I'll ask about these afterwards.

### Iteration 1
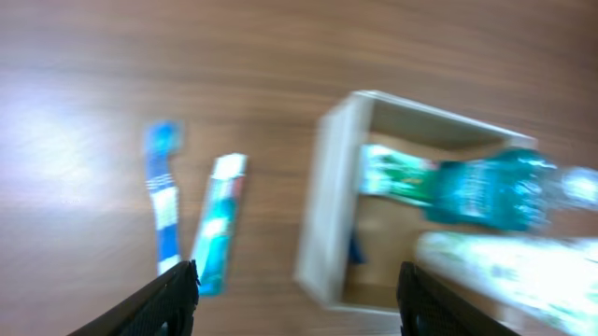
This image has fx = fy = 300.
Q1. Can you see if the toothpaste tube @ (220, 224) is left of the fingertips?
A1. Yes

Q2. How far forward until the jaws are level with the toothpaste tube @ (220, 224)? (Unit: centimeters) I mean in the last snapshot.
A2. 19 centimetres in the pointing direction.


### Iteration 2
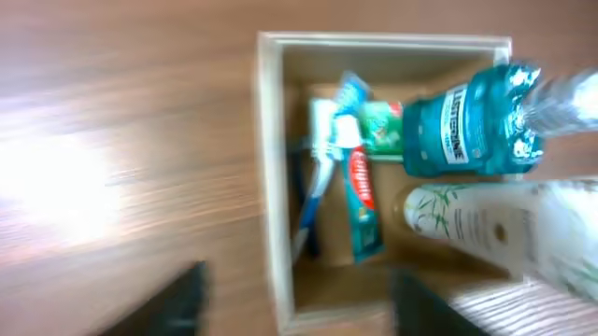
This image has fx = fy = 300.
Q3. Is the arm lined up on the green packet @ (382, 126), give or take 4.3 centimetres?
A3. No

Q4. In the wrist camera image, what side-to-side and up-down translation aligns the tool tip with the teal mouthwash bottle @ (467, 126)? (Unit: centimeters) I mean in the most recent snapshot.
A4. You'd go 12 centimetres right and 0 centimetres up.

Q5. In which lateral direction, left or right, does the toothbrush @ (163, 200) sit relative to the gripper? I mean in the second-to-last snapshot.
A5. It's left for the toothbrush @ (163, 200).

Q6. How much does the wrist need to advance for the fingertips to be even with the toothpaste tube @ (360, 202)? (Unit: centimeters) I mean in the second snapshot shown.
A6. The toothpaste tube @ (360, 202) is 17 centimetres ahead.

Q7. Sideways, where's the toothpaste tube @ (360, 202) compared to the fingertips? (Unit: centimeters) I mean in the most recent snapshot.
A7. Probably 6 centimetres right.

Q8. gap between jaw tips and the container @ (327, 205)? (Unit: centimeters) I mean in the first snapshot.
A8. Estimated at 18 centimetres.

